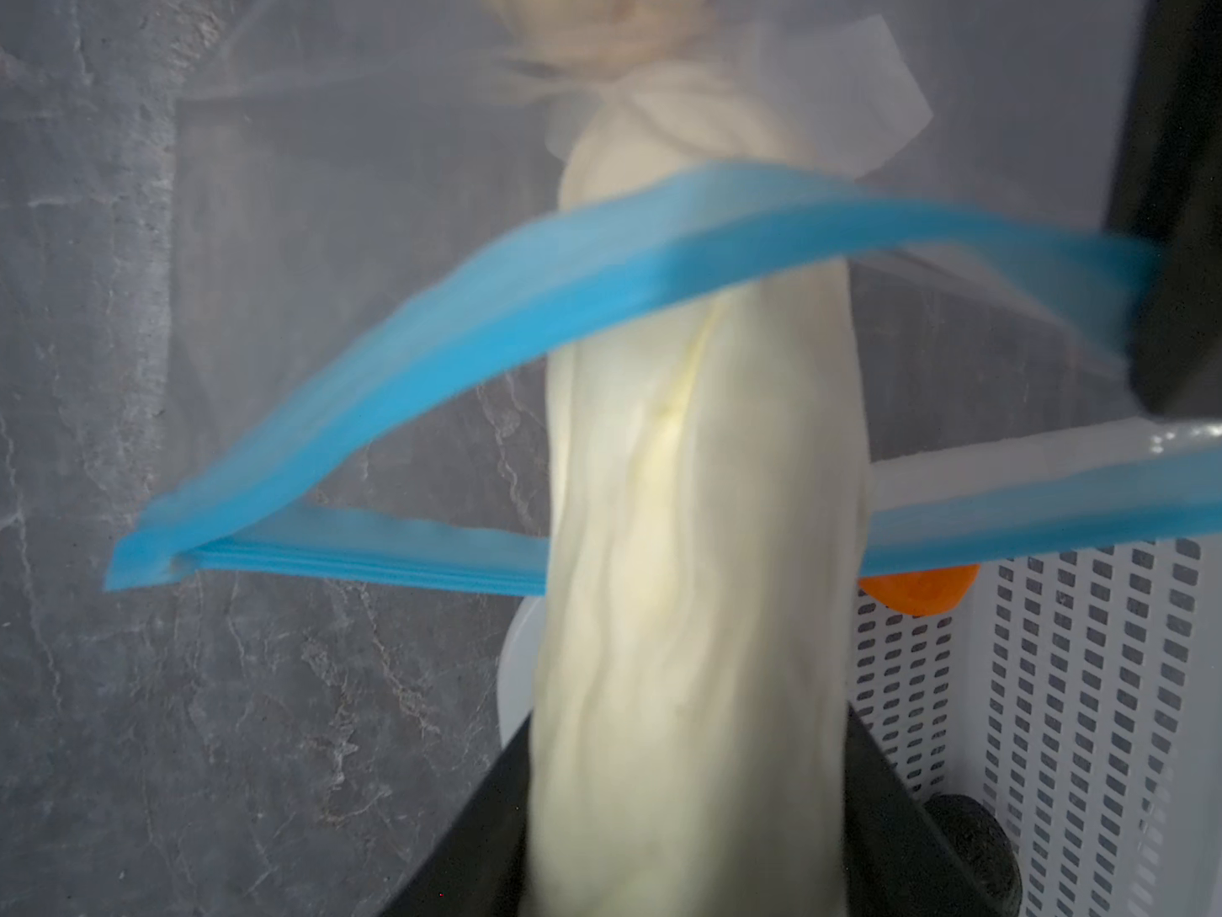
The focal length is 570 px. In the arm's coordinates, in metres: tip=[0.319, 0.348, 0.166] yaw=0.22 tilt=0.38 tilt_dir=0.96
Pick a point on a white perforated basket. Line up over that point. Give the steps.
White perforated basket: pixel (1058, 701)
Going straight down, the gripper lands at: (577, 452)
Error right in the picture ≈ 0.217 m
Error up in the picture ≈ -0.121 m
Picture right, in the arm's axes = (cos(yaw), sin(yaw)) = (cos(0.22), sin(0.22)) = (0.976, 0.218)
Picture up, in the arm's axes = (-sin(yaw), cos(yaw)) = (-0.218, 0.976)
Move = error right × picture right + error up × picture up = 0.217 × (0.976, 0.218) + (-0.121) × (-0.218, 0.976) = (0.238, -0.071) m
Target = tip + move = (0.319, 0.348) + (0.238, -0.071) = (0.557, 0.277) m
Length of the move = √(0.238² + (-0.071)²) = 0.248 m
Lined up before the move (within 0.02 m)? 0.248 ≥ 0.02, so no
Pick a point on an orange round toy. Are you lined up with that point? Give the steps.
Orange round toy: pixel (928, 593)
Going straight down, the gripper lands at: (577, 452)
Error right in the picture ≈ 0.136 m
Error up in the picture ≈ -0.054 m
Picture right, in the arm's axes = (cos(yaw), sin(yaw)) = (cos(0.22), sin(0.22)) = (0.976, 0.218)
Picture up, in the arm's axes = (-sin(yaw), cos(yaw)) = (-0.218, 0.976)
Move = error right × picture right + error up × picture up = 0.136 × (0.976, 0.218) + (-0.054) × (-0.218, 0.976) = (0.145, -0.023) m
Target = tip + move = (0.319, 0.348) + (0.145, -0.023) = (0.464, 0.325) m
Length of the move = √(0.145² + (-0.023)²) = 0.147 m
Lined up (within 0.02 m)? 0.147 ≥ 0.02, so no
